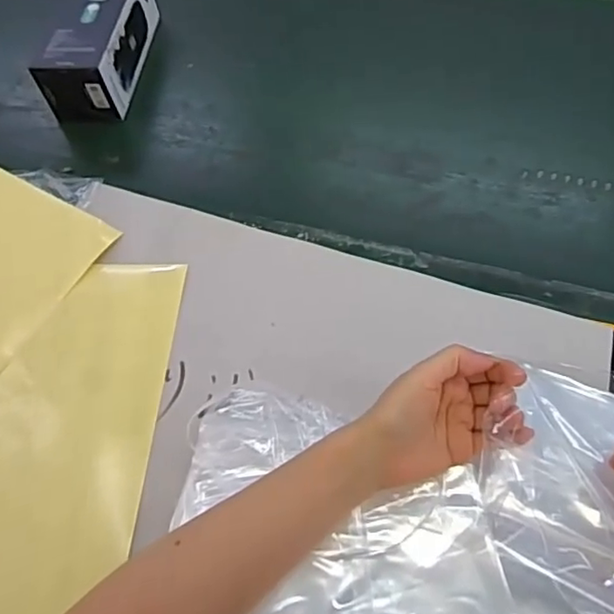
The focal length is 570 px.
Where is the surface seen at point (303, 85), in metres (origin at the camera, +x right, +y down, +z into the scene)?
(-0.001, -0.372, 0.907)

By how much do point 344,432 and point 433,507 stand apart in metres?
0.081

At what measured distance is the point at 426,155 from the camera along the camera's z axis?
582 mm

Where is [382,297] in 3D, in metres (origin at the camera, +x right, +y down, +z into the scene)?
(0.073, -0.012, 0.524)

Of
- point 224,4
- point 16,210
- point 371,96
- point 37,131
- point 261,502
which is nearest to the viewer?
point 261,502

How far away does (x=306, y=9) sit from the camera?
0.834 m

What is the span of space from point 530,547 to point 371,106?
0.736 m

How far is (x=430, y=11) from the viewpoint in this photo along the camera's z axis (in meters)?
0.820

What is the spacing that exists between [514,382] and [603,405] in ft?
0.411

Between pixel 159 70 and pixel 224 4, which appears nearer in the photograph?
pixel 159 70

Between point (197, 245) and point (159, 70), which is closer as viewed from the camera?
point (197, 245)

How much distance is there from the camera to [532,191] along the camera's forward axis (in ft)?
1.812

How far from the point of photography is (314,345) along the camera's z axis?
50.6cm

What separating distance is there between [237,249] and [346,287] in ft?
0.352

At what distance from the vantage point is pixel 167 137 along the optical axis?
631mm

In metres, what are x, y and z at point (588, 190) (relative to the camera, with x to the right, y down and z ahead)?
(0.290, -0.120, 0.543)

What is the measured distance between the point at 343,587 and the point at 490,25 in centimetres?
78.4

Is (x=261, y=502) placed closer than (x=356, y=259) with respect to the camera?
Yes

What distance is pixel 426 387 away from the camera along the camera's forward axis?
365 millimetres

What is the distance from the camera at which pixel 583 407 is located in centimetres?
43.6

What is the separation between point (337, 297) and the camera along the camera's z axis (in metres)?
0.521

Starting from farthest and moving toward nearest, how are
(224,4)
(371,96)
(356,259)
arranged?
(371,96) → (224,4) → (356,259)

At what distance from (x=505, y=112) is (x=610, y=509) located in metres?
0.675
